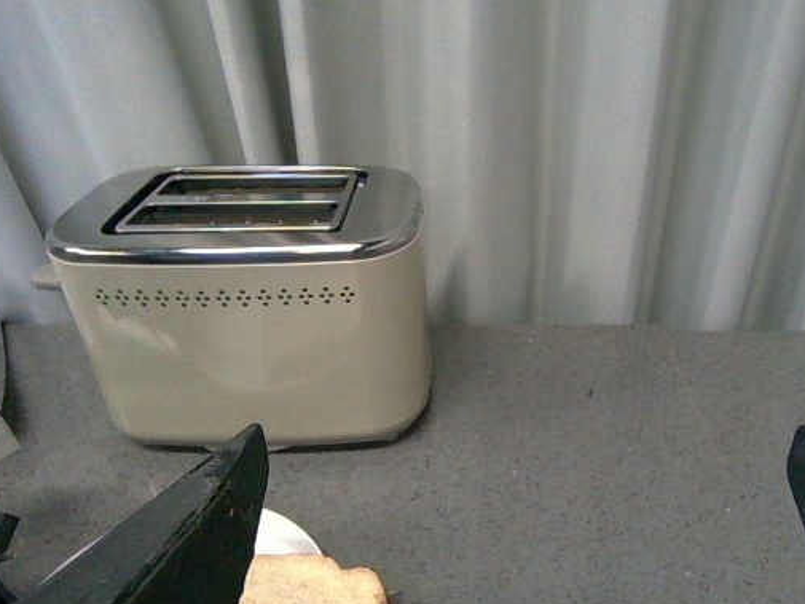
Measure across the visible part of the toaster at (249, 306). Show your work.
True span ≈ 23.7 cm
Endpoints: (74, 316), (424, 297)
Apparent span = √((424 - 74)² + (316 - 297)²) = 351 px
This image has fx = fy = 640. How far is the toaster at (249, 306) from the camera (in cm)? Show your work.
Depth = focal length · true span / apparent span = 640 · 23.7 / 351 = 43.2 cm
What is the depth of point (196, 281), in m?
0.40
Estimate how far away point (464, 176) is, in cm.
58.9
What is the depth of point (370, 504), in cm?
45.3
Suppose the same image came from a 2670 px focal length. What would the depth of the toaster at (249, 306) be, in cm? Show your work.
Depth = focal length · true span / apparent span = 2670 · 23.7 / 351 = 180.3 cm
